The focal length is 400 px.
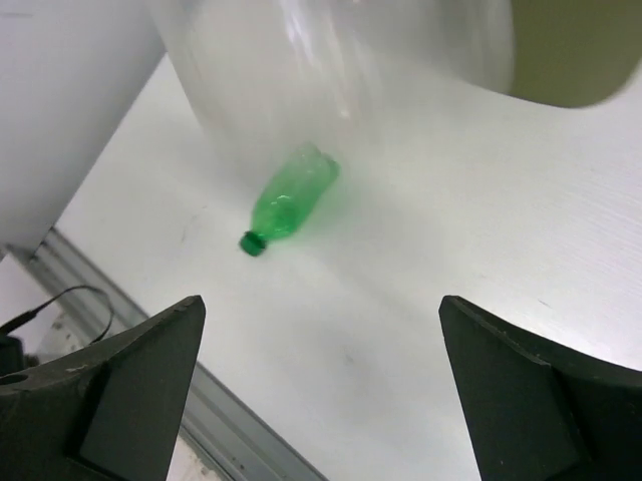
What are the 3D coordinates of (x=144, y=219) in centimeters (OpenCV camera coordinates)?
(-27.6, -3.6, 60.0)

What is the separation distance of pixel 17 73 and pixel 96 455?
77.6cm

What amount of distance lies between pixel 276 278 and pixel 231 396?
0.498 feet

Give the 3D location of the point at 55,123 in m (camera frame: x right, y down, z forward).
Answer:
(-0.487, -0.215, 0.702)

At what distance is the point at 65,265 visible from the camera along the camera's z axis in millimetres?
639

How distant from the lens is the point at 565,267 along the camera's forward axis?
387 mm

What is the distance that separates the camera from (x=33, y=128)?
68.0 cm

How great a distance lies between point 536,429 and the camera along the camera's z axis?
8.2 centimetres

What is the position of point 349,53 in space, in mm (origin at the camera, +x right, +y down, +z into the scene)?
(33, -265, 548)

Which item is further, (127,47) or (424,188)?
(127,47)

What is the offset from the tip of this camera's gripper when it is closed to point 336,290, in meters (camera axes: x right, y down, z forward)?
(0.014, 0.032, 0.313)

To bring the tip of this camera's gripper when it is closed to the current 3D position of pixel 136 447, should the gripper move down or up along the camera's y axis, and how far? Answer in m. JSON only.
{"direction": "down", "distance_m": 0.028}

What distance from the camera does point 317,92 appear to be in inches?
21.66

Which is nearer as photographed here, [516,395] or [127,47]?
[516,395]

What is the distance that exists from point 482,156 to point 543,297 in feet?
0.547

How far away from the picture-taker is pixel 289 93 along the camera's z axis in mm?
567

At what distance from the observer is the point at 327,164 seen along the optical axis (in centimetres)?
48.1

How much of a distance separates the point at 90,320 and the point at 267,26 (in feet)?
1.730

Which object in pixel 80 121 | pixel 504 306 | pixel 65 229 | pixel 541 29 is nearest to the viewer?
pixel 541 29

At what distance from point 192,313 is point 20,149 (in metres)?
0.753

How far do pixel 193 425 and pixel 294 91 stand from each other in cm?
46.5

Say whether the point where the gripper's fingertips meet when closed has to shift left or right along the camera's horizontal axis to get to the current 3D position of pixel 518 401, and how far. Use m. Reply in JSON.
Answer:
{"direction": "right", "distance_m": 0.046}

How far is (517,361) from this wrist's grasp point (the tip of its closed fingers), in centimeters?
7.5

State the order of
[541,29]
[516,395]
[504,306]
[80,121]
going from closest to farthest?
[516,395] → [541,29] → [504,306] → [80,121]

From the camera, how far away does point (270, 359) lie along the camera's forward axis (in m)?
0.468

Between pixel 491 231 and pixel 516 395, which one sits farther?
pixel 491 231

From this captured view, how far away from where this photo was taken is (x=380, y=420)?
40.7 cm
